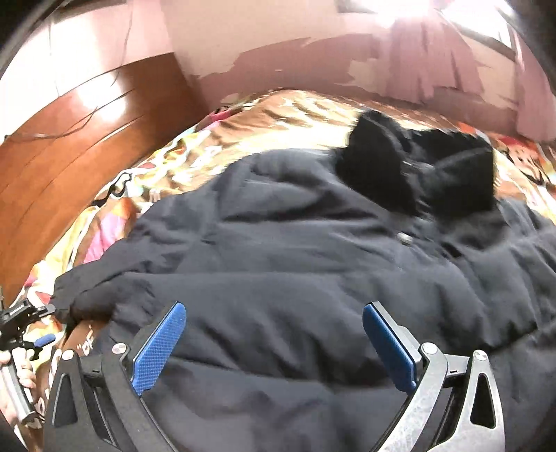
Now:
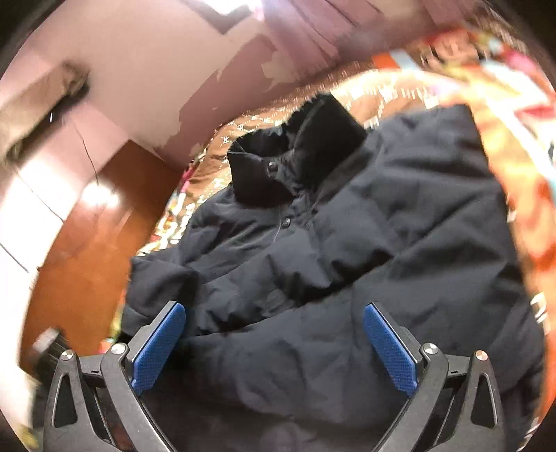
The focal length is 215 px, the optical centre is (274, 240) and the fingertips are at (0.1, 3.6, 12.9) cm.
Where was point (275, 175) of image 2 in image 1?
[408, 177]
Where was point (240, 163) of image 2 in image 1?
[379, 139]
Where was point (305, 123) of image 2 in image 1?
[467, 155]
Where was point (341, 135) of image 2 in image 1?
[485, 187]
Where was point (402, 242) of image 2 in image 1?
[542, 318]
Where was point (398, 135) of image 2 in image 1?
[529, 224]
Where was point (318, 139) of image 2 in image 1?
[470, 177]
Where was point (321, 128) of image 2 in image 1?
[480, 171]
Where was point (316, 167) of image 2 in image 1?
[450, 200]
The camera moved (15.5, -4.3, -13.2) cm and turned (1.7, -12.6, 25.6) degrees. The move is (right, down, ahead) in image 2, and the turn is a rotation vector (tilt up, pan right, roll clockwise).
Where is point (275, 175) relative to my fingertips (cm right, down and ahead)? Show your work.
Same point in image 1: (408, 177)
Lens distortion: too large to triangulate
Depth ≈ 31.4 cm
Right of the camera ≈ 0.2 cm
Down from the camera ≈ -9.9 cm
From the fingertips = (right, down, depth) - fingertips = (0.2, -9.9, 31.4) - (0.1, 3.6, 12.9) = (0.1, -13.5, 18.5) cm
Between the fingers? no
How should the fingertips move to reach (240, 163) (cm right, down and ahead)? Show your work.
Same point in image 1: (379, 139)
Lens distortion: large, but it has little effect on this depth
With the camera's turn undone = (379, 139) rotated by (-1.7, 12.6, -25.6) degrees = (379, 86)
Disparity in x = 379 - 240 = 139 px
Pixels from centre = 379 - 274 = 105 px
Depth = (focal length * move right - pixels from centre * move ahead) / disparity = (215 * 15.5 - 105 * (-13.2)) / 139 = (3332.5 - (-1386)) / 139 = 4718.5 / 139 = 33.9 cm
Right of the camera ≈ -5.6 cm
Down from the camera ≈ -12.9 cm
From the fingertips = (right, down, depth) - fingertips = (-5.6, -12.9, 33.9) - (0.1, 3.6, 12.9) = (-5.7, -16.5, 21.0) cm
Between the fingers? no
